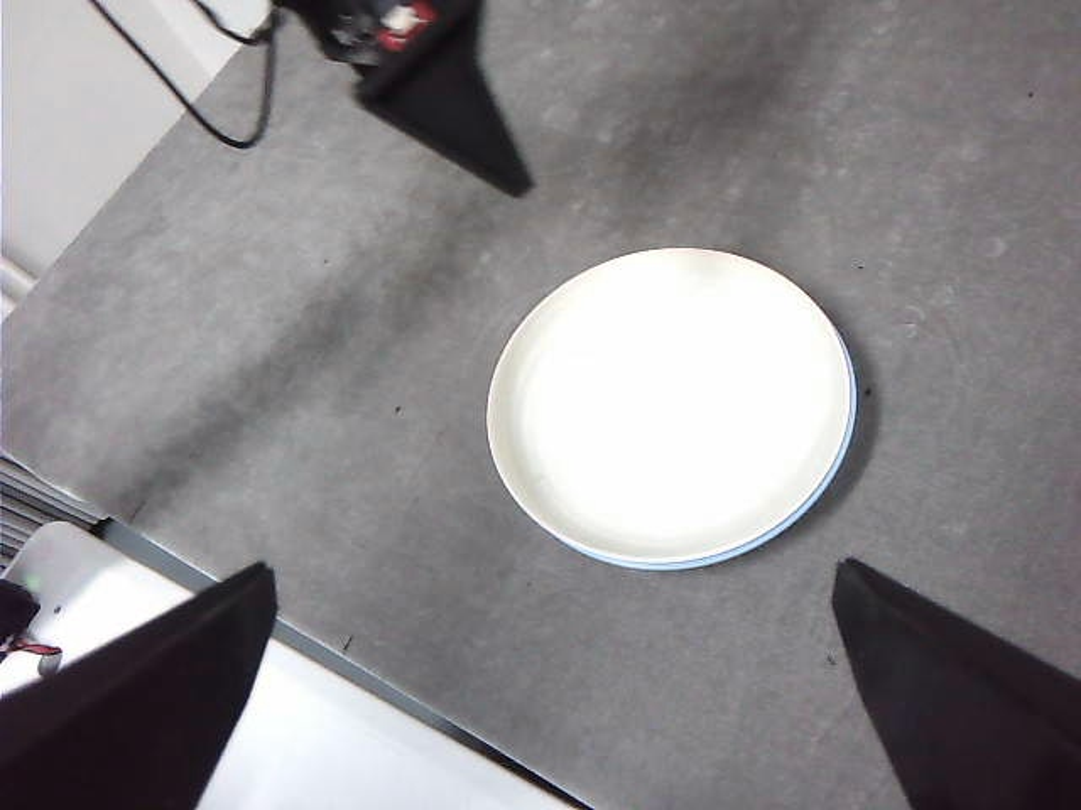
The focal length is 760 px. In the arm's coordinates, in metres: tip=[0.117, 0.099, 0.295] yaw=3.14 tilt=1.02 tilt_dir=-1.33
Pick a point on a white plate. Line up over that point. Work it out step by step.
White plate: pixel (671, 405)
Spot straight below the gripper: (784, 808)
Error right in the image: about -0.028 m
Error up in the image: about 0.210 m
Image right, in the arm's axes = (cos(yaw), sin(yaw)) = (cos(3.14), sin(3.14)) = (-1.000, 0.002)
Image up, in the arm's axes = (-sin(yaw), cos(yaw)) = (-0.002, -1.000)
Move = error right * image right + error up * image up = -0.028 * (-1.000, 0.002) + 0.210 * (-0.002, -1.000) = (0.028, -0.210) m
New position = tip + move = (0.117, 0.099) + (0.028, -0.210) = (0.145, -0.111) m
Distance to move = sqrt(0.028^2 + (-0.210)^2) = 0.212 m
Lined up before the move (within 0.02 m)? 0.212 >= 0.02, so no
